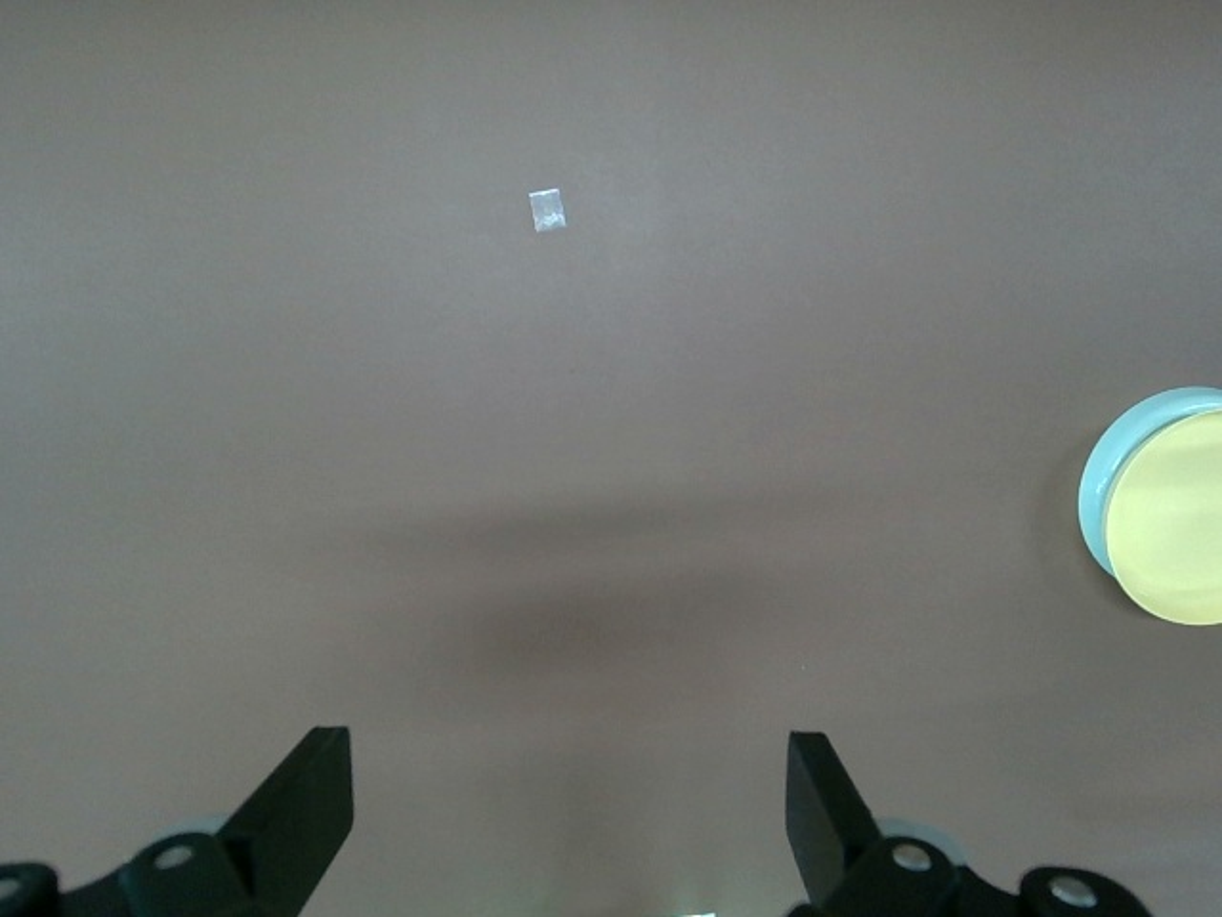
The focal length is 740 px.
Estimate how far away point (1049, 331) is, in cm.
60.2
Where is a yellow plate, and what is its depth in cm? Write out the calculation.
Location: (1165, 507)
Opposite edges: (1163, 430), (1163, 618)
Span in pixels = 618 − 430 = 188 px
Physical span ≈ 16.0 cm
Distance = focal length × physical span ÷ span in pixels = 740 × 16.0 ÷ 188 = 63.0 cm
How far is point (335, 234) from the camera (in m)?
0.574
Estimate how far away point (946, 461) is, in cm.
61.8
